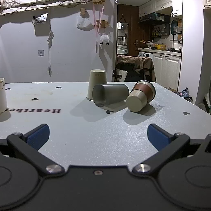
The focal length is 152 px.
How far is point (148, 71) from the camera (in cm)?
151.7
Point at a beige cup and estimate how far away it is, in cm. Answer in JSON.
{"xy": [96, 83], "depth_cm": 52.3}
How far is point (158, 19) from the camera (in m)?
2.649
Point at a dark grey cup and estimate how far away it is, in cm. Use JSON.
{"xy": [110, 95], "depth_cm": 46.1}
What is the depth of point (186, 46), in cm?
170.9
